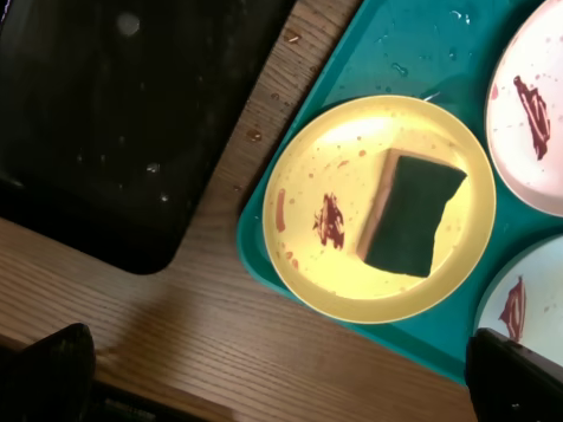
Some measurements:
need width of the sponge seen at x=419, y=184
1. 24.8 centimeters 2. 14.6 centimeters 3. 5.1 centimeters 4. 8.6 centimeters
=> 3.
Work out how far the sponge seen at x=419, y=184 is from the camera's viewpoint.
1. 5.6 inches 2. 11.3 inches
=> 2.
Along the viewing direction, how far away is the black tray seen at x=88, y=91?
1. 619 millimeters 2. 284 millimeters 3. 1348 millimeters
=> 2.
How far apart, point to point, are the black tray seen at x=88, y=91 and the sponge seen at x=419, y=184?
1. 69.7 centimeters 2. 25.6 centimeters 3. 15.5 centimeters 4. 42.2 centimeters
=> 2.
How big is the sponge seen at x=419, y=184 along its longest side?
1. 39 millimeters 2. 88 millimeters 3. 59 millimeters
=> 2.
